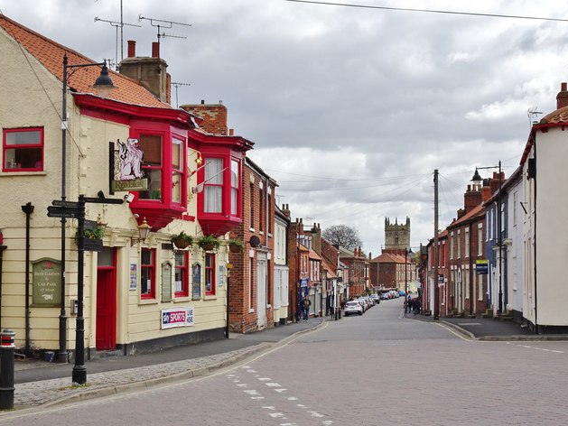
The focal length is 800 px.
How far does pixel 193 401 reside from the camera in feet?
42.2

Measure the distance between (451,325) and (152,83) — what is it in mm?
19553

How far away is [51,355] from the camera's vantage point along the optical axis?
18703 millimetres

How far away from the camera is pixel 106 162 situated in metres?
20.2

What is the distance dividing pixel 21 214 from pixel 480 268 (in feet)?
105

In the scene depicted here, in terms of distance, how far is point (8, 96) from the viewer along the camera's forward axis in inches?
779

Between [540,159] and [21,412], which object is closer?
[21,412]

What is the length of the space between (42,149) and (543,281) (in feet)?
61.0

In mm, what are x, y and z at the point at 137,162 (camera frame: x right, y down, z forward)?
(-3696, -1266, 20099)

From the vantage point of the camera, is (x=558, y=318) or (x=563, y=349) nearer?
(x=563, y=349)

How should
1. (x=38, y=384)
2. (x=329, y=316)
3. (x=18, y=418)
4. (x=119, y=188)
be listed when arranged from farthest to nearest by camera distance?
1. (x=329, y=316)
2. (x=119, y=188)
3. (x=38, y=384)
4. (x=18, y=418)

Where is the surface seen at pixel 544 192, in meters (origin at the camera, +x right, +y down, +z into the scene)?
(9.56, -0.75, 29.28)

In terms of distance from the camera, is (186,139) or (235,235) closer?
(186,139)

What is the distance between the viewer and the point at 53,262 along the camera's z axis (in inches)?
747

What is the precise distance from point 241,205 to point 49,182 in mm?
9521

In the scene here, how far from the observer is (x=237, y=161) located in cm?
2725

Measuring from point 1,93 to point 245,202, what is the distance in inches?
559

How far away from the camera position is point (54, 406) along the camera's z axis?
40.4 ft

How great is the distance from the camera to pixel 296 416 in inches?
436

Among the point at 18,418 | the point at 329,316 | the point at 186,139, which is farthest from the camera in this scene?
the point at 329,316

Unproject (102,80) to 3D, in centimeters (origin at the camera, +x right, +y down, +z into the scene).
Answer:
(-343, -250, 1502)

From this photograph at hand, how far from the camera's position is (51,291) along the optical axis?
19.0 m

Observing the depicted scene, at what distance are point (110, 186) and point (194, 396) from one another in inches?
324
